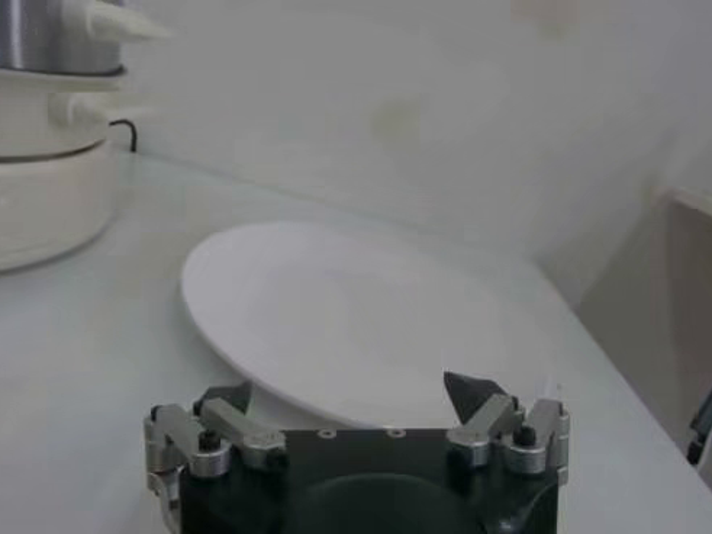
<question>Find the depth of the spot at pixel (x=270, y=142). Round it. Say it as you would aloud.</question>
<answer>sixty-eight centimetres</answer>
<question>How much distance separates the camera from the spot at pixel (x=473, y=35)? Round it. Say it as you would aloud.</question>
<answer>sixty-two centimetres</answer>
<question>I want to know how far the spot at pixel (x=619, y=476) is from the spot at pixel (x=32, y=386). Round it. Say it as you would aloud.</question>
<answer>thirty-eight centimetres</answer>
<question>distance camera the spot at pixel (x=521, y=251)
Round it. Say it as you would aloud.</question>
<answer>seventy-three centimetres</answer>
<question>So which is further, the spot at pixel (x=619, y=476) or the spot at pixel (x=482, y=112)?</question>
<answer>the spot at pixel (x=482, y=112)</answer>
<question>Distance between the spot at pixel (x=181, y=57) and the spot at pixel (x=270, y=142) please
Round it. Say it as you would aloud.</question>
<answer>sixteen centimetres</answer>
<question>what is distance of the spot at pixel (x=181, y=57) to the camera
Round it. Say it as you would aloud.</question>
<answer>sixty-four centimetres</answer>
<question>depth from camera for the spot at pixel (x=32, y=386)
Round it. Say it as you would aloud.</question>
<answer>twenty-six centimetres</answer>
